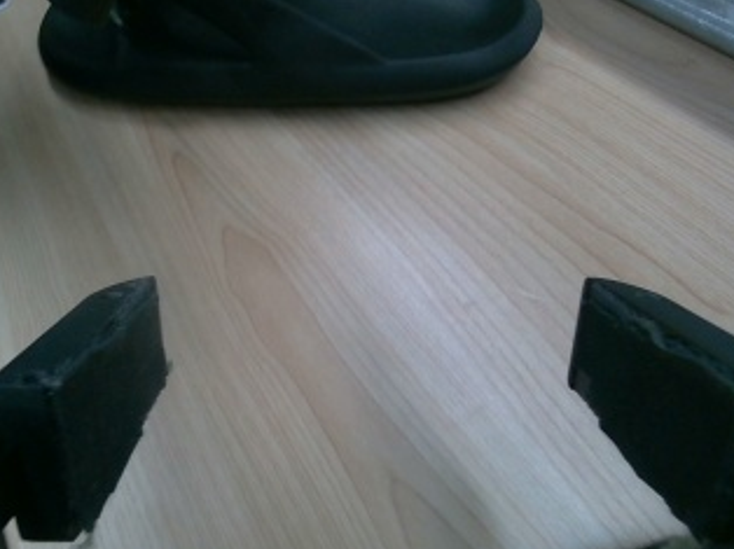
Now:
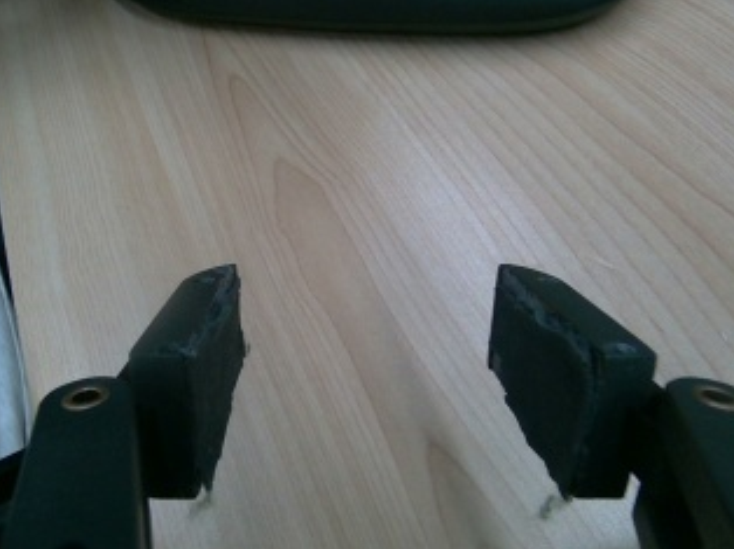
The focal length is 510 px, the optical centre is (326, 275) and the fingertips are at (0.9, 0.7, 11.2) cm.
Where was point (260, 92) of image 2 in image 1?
[203, 166]
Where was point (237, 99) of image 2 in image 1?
[181, 174]
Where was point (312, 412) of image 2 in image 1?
[277, 464]
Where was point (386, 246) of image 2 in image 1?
[333, 298]
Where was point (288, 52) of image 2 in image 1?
[227, 129]
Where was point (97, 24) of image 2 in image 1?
[38, 113]
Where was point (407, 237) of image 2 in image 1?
[352, 288]
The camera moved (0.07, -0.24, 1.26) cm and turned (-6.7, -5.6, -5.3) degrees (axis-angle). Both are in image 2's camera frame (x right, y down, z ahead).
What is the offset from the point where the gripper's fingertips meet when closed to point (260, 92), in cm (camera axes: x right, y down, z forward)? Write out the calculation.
Match in image 1: (203, 166)
Lens distortion: small
With the camera's turn undone = (203, 166) rotated by (6.7, 5.6, 5.3) degrees = (265, 95)
Shift in x = 265 - 260 = 5 px, too small to triangulate
Estimated depth ≈ 23.5 cm
Right of the camera = (x - centre x) · depth / focal length = (260 - 326) · 23.5 / 510 = -3.0 cm
Down from the camera = (y - centre y) · depth / focal length = (92 - 275) · 23.5 / 510 = -8.4 cm
Offset = (right, down, depth) - fingertips = (-3.0, -8.4, 23.5) - (0.9, 0.7, 11.2) = (-3.9, -9.1, 12.3) cm
Between the fingers? no
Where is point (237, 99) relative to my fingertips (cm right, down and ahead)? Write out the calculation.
Match in image 1: (181, 174)
Lens distortion: small
With the camera's turn undone = (181, 174) rotated by (6.7, 5.6, 5.3) degrees = (243, 102)
Shift in x = 243 - 237 = 6 px, too small to triangulate
Estimated depth ≈ 23.6 cm
Right of the camera = (x - centre x) · depth / focal length = (237 - 326) · 23.6 / 510 = -4.1 cm
Down from the camera = (y - centre y) · depth / focal length = (99 - 275) · 23.6 / 510 = -8.1 cm
Offset = (right, down, depth) - fingertips = (-4.1, -8.1, 23.6) - (0.9, 0.7, 11.2) = (-5.0, -8.8, 12.4) cm
Between the fingers? no
